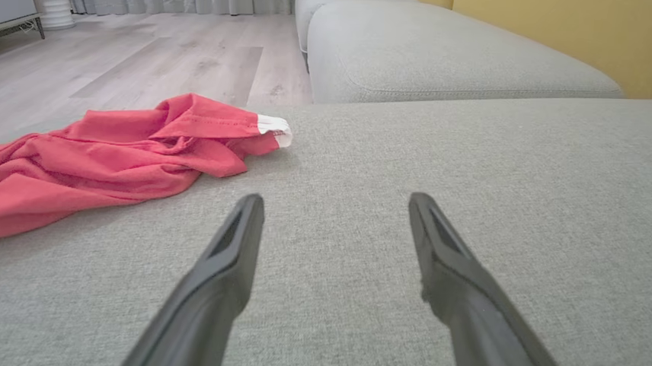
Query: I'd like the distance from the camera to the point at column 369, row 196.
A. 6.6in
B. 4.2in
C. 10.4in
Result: C
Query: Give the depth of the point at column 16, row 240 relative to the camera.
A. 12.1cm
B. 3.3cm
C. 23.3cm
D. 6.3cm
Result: C
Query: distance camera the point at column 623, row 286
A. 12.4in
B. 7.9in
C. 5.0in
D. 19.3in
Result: B
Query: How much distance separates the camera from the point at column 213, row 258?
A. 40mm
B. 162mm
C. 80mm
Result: C
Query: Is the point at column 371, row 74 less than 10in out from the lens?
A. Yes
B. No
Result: B
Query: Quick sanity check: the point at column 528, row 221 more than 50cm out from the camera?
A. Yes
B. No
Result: B
